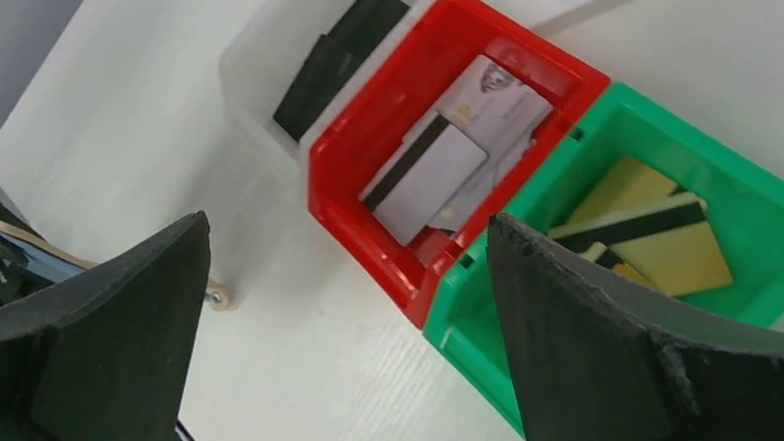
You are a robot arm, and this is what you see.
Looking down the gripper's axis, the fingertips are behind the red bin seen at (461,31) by 21.8 cm.
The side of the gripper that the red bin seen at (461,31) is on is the right.
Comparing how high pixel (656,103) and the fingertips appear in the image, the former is higher.
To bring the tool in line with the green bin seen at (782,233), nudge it right.
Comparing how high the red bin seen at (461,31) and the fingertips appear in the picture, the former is higher.
